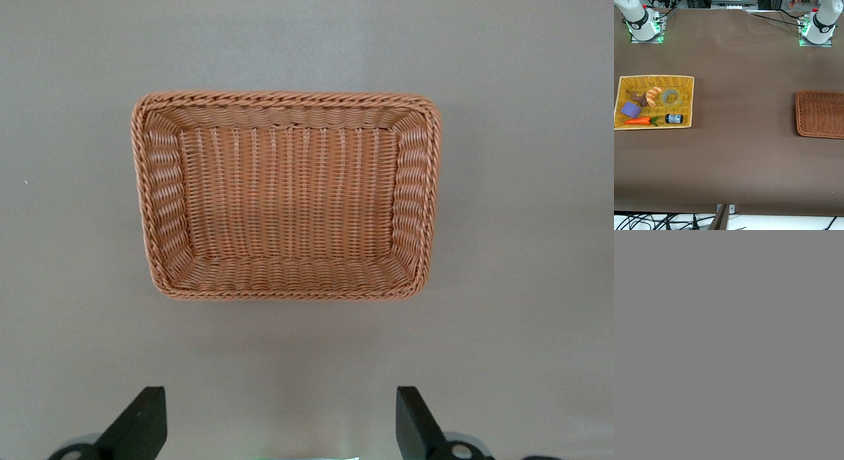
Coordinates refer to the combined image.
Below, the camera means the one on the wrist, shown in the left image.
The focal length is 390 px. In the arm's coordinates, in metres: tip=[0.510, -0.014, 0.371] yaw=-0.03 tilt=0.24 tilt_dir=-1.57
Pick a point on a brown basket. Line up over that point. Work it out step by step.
Brown basket: at (283, 99)
Where the gripper would land: (295, 202)
Gap right in the image ≈ -0.009 m
Gap up in the image ≈ 0.126 m
Image right, in the arm's axes = (cos(yaw), sin(yaw)) = (cos(-0.03), sin(-0.03)) = (1.000, -0.030)
Image up, in the arm's axes = (-sin(yaw), cos(yaw)) = (0.030, 1.000)
Move = gap right × image right + gap up × image up = -0.009 × (1.000, -0.030) + 0.126 × (0.030, 1.000) = (-0.005, 0.126) m
Target = tip + move = (0.510, -0.014) + (-0.005, 0.126) = (0.505, 0.112) m
Length of the move = √((-0.005)² + 0.126²) = 0.126 m
Lined up already (within 0.02 m)? 0.126 ≥ 0.02, so no
